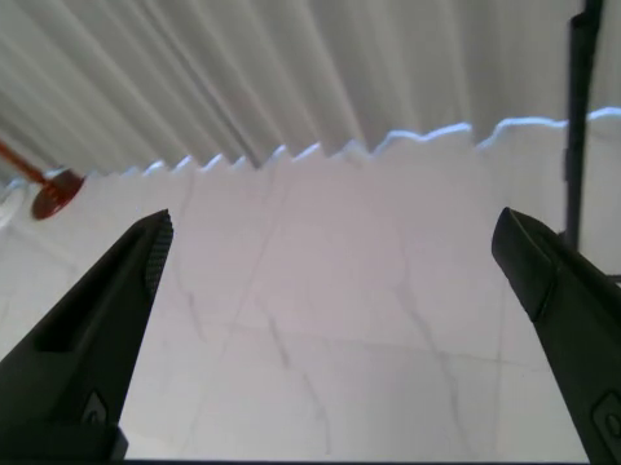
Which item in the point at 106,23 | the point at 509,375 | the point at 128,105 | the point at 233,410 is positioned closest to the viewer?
the point at 509,375

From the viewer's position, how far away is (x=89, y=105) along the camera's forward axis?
1855 mm

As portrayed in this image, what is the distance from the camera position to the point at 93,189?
2272 millimetres

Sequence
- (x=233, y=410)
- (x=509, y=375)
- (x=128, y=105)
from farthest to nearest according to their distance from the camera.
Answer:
(x=128, y=105) → (x=233, y=410) → (x=509, y=375)

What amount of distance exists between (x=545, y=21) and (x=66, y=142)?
7.070 ft

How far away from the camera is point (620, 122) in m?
1.242

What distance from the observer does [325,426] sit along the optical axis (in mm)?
1052

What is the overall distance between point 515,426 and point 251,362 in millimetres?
706

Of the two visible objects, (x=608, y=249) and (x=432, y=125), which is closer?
(x=608, y=249)

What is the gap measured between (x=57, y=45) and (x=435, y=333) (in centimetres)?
173.1

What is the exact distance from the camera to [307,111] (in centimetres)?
151.3

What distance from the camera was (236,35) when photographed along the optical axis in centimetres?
133.4

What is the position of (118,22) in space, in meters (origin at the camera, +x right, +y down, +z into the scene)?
(-0.662, -0.725, 1.413)

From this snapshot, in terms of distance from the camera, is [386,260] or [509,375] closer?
[509,375]

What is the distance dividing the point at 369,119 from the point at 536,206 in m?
0.624

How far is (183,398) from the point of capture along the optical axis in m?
1.249

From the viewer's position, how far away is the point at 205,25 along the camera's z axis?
1.328 m

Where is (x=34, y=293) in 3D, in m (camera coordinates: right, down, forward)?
(-1.263, 0.282, 1.859)

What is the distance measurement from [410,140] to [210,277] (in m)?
0.893

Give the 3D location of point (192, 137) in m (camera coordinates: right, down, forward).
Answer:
(-0.519, -0.416, 1.822)

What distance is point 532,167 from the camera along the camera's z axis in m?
1.284

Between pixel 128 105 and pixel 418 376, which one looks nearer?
pixel 418 376

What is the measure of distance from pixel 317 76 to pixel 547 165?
30.41 inches
